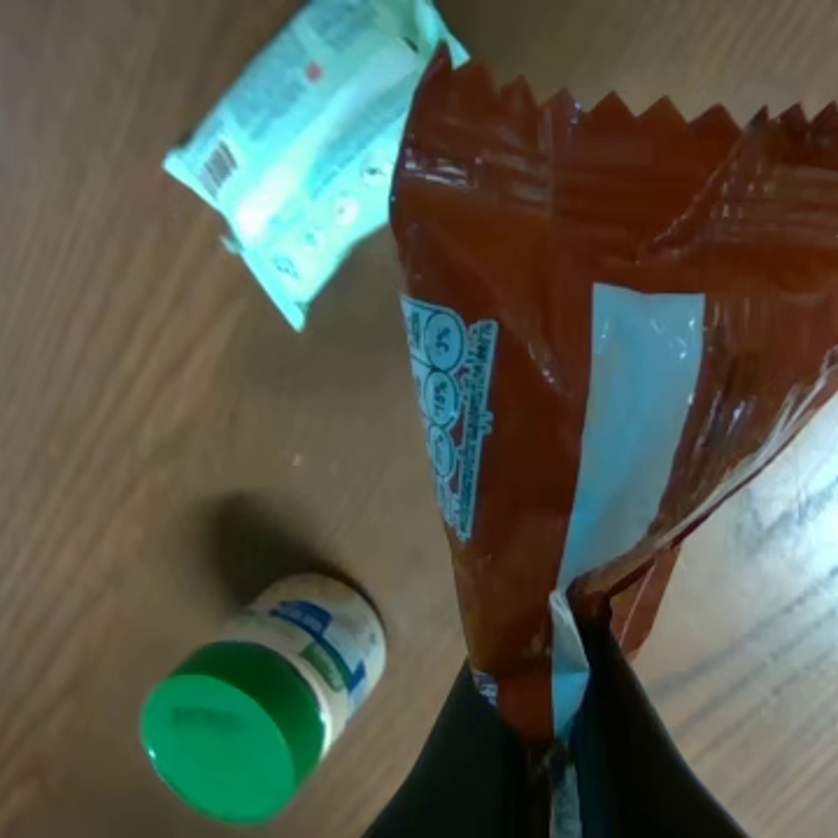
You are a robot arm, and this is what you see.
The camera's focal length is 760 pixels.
- Project the centers of the light teal packet at pixel (310, 140) and the orange-red snack packet at pixel (655, 350) onto the image's horizontal axis. Which end of the resulting interval, left or right, comes from the orange-red snack packet at pixel (655, 350)?
= right
- If this photo were rotated 180 degrees, would the green-capped bottle at pixel (261, 701) end up right of centre?
= yes
- With focus locked on the green-capped bottle at pixel (261, 701), does the orange-red snack packet at pixel (655, 350) sit behind the focus or in front of the focus?
= in front of the focus
- Would a camera move just long enough to touch the light teal packet at pixel (310, 140) be too short to touch the orange-red snack packet at pixel (655, 350)?
= no
